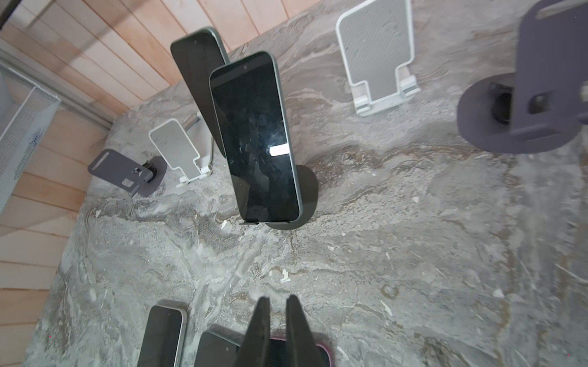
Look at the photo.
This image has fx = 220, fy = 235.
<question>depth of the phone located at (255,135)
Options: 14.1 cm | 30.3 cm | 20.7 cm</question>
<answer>20.7 cm</answer>
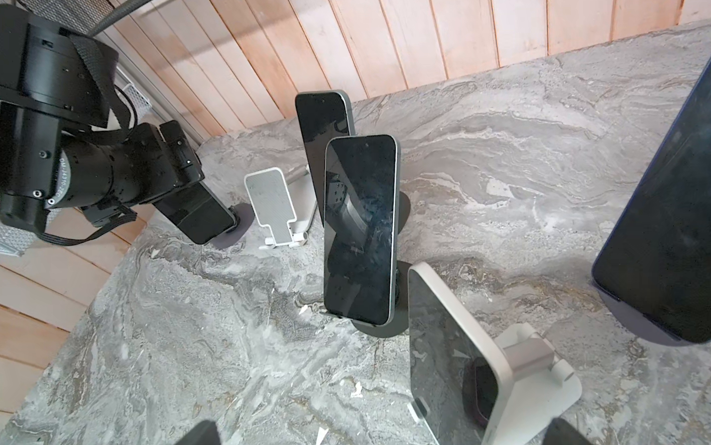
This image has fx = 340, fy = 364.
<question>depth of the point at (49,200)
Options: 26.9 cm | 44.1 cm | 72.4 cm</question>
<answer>26.9 cm</answer>
